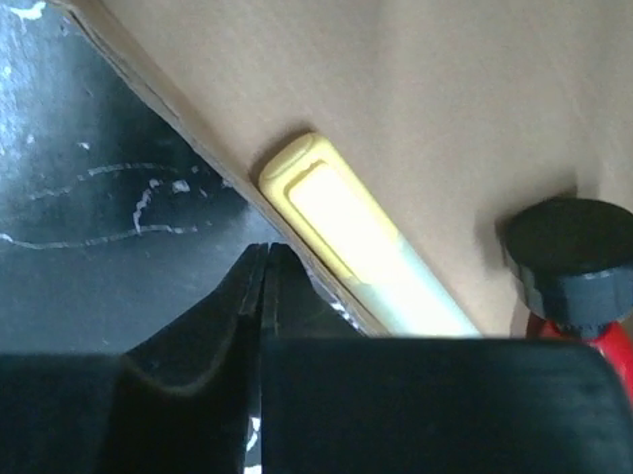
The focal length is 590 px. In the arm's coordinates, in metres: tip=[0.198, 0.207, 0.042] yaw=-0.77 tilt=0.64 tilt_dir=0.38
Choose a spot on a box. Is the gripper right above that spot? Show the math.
Box: pixel (544, 26)
Where the gripper would land: (242, 219)
Error right in the image ~ 0.091 m
Error up in the image ~ 0.055 m
Image right, in the arm's axes = (cos(yaw), sin(yaw)) = (cos(-0.77), sin(-0.77)) = (0.718, -0.696)
Image up, in the arm's axes = (-sin(yaw), cos(yaw)) = (0.696, 0.718)
Move = error right * image right + error up * image up = 0.091 * (0.718, -0.696) + 0.055 * (0.696, 0.718) = (0.104, -0.024) m
Target = tip + move = (0.198, 0.207) + (0.104, -0.024) = (0.302, 0.183) m
Length of the move = sqrt(0.104**2 + (-0.024)**2) = 0.107 m
Lined up (within 0.02 m)? 0.107 >= 0.02, so no
